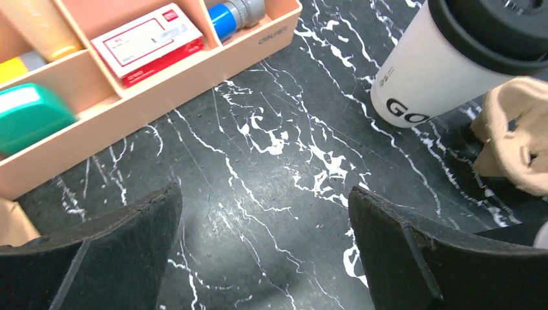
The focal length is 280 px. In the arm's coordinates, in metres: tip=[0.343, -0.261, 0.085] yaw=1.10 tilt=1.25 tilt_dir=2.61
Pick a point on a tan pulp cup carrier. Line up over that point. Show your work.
Tan pulp cup carrier: pixel (517, 129)
Spot straight below the gripper: (251, 213)
Gap right in the image ≈ 0.257 m
Gap up in the image ≈ 0.085 m
Image right, in the arm's axes = (cos(yaw), sin(yaw)) = (cos(1.10), sin(1.10)) = (0.454, 0.891)
Image up, in the arm's axes = (-sin(yaw), cos(yaw)) = (-0.891, 0.454)
Move = gap right · image right + gap up · image up = 0.257 · (0.454, 0.891) + 0.085 · (-0.891, 0.454) = (0.041, 0.268) m
Target = tip + move = (0.343, -0.261) + (0.041, 0.268) = (0.384, 0.007) m
Length of the move = √(0.041² + 0.268²) = 0.271 m
Lined up before the move (within 0.02 m)? 0.271 ≥ 0.02, so no
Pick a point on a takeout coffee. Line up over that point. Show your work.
Takeout coffee: pixel (413, 77)
Spot straight below the gripper: (251, 213)
Gap right in the image ≈ 0.110 m
Gap up in the image ≈ 0.090 m
Image right, in the arm's axes = (cos(yaw), sin(yaw)) = (cos(1.10), sin(1.10)) = (0.454, 0.891)
Image up, in the arm's axes = (-sin(yaw), cos(yaw)) = (-0.891, 0.454)
Move = gap right · image right + gap up · image up = 0.110 · (0.454, 0.891) + 0.090 · (-0.891, 0.454) = (-0.030, 0.139) m
Target = tip + move = (0.343, -0.261) + (-0.030, 0.139) = (0.313, -0.122) m
Length of the move = √((-0.030)² + 0.139²) = 0.142 m
Lined up before the move (within 0.02 m)? 0.142 ≥ 0.02, so no
